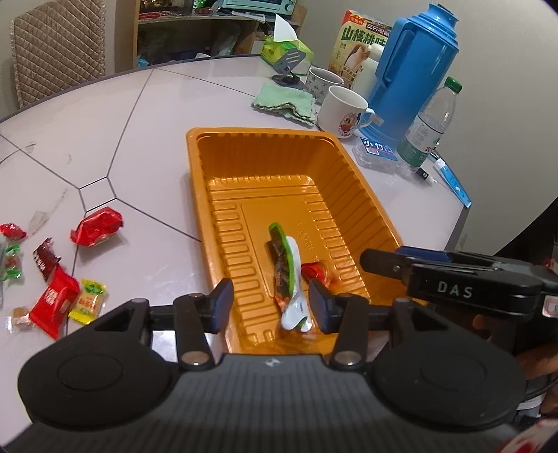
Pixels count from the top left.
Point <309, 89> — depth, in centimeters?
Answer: 55.4
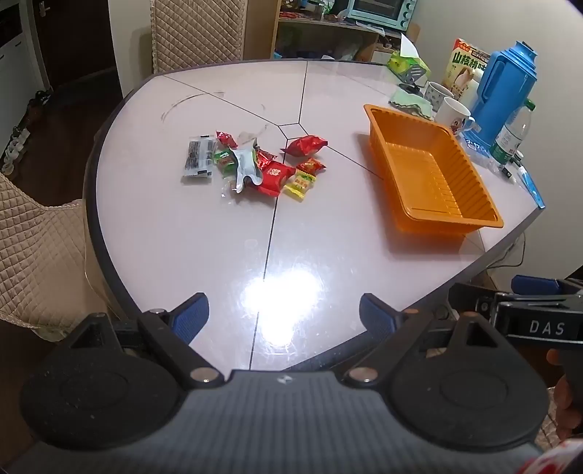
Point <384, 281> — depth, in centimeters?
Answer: 34.0
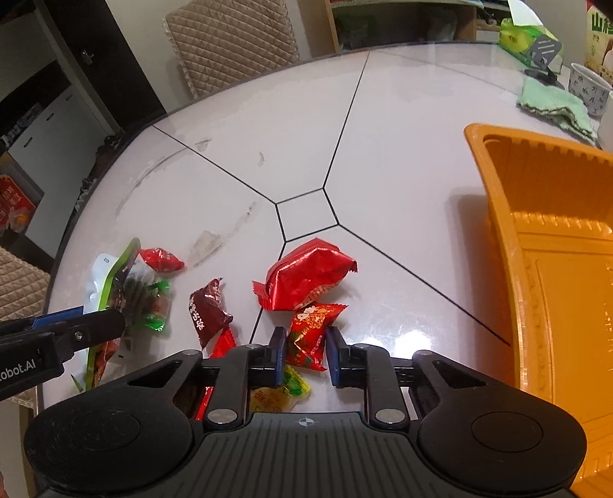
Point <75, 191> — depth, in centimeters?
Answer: 174.7
